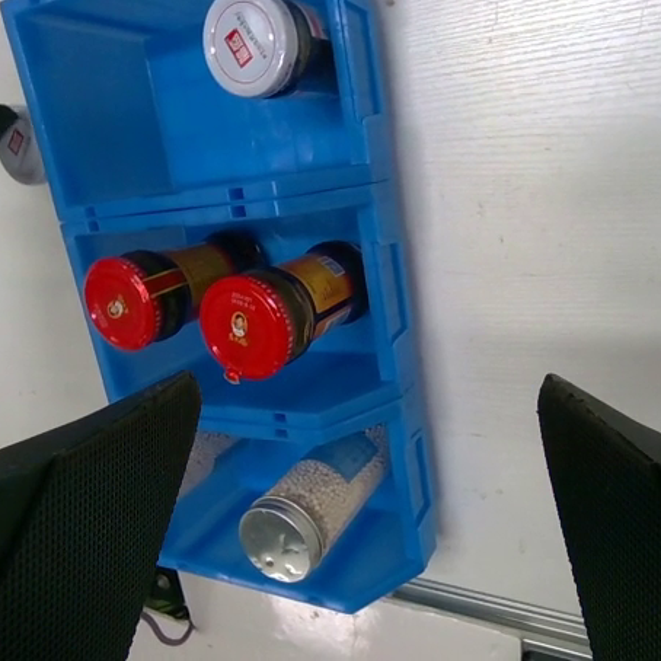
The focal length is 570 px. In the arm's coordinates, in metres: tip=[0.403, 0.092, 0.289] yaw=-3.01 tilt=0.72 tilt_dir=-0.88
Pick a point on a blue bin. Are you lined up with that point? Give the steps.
Blue bin: pixel (140, 133)
Going straight down, the gripper lands at: (553, 238)
Gap right in the image ~ -0.340 m
Gap up in the image ~ 0.068 m
Image right, in the arm's axes = (cos(yaw), sin(yaw)) = (cos(-3.01), sin(-3.01)) = (-0.991, -0.131)
Image up, in the arm's axes = (-sin(yaw), cos(yaw)) = (0.131, -0.991)
Move = gap right * image right + gap up * image up = -0.340 * (-0.991, -0.131) + 0.068 * (0.131, -0.991) = (0.346, -0.023) m
Goal = tip + move = (0.403, 0.092) + (0.346, -0.023) = (0.749, 0.069) m
Distance to move = sqrt(0.346**2 + (-0.023)**2) = 0.347 m
Lined up (within 0.02 m)? 0.347 >= 0.02, so no
